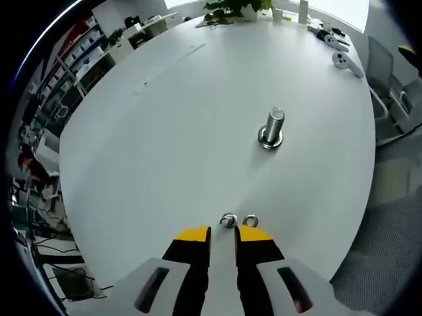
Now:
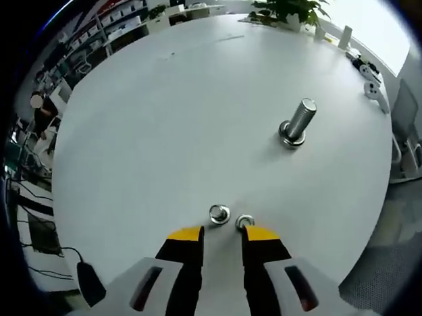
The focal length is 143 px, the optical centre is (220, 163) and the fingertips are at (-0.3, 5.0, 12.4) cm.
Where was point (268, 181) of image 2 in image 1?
[259, 184]
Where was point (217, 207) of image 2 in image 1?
[225, 216]
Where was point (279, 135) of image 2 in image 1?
[259, 141]
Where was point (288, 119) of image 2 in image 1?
[264, 124]
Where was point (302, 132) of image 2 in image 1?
[279, 133]
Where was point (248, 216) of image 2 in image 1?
[252, 215]
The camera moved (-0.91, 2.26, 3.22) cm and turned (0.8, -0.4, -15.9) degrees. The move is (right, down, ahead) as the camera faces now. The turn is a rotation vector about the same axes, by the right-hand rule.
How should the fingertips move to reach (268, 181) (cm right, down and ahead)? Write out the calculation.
Match in image 1: (259, 184)
Lens distortion: small
Corrected for the turn = (259, 184) rotated by (-0.8, 0.4, 15.9) degrees = (253, 196)
Parallax in x = 253 - 268 = -15 px
Pixels from centre = 253 - 220 = 33 px
Depth = (focal length * move right - pixels from centre * move ahead) / parallax = (143 * (-0.91) - 33 * 3.22) / (-15) = (-130.13 - 106.26) / (-15) = -236.39 / (-15) = 15.8 cm
Right of the camera ≈ 5.5 cm
Down from the camera ≈ 2.1 cm
Offset = (right, down, depth) - fingertips = (5.5, 2.1, 15.8) - (-0.3, 5.0, 12.4) = (5.8, -2.9, 3.4) cm
Would the fingertips close on that exact spot? no
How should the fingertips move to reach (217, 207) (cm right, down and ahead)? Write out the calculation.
Match in image 1: (225, 216)
Lens distortion: small
Corrected for the turn = (225, 216) rotated by (-0.8, 0.4, 15.9) degrees = (211, 218)
Parallax in y = 218 - 207 = 11 px
Pixels from centre = 218 - 163 = 55 px
Depth = (focal length * move down - pixels from centre * move ahead) / parallax = (143 * 2.26 - 55 * 3.22) / 11 = (323.18 - 177.1) / 11 = 146.08 / 11 = 13.3 cm
Right of the camera = (x - centre x) * depth / focal length = (217 - 220) * 13.3 / 143 = -0.3 cm
Down from the camera = (y - centre y) * depth / focal length = (207 - 163) * 13.3 / 143 = 4.1 cm
Offset = (right, down, depth) - fingertips = (-0.3, 4.1, 13.3) - (-0.3, 5.0, 12.4) = (0.0, -0.9, 0.9) cm
Would the fingertips close on that exact spot? maybe
